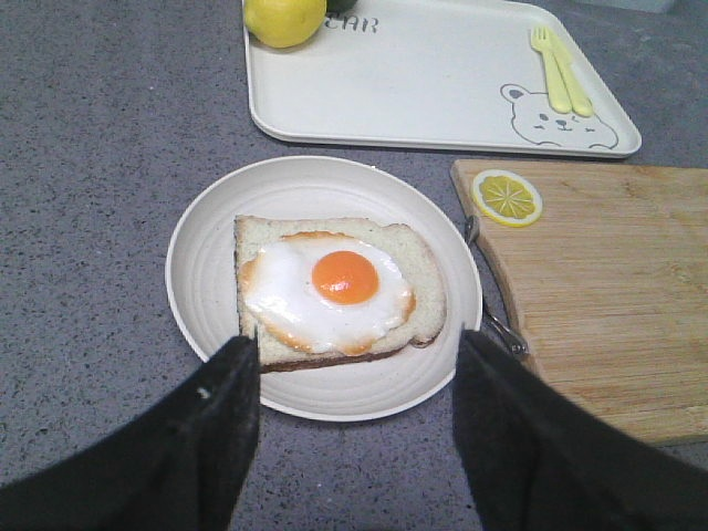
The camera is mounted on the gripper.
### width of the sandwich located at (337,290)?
13.4cm

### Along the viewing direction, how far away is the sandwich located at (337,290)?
33.0cm

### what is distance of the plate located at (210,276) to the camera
34.3cm

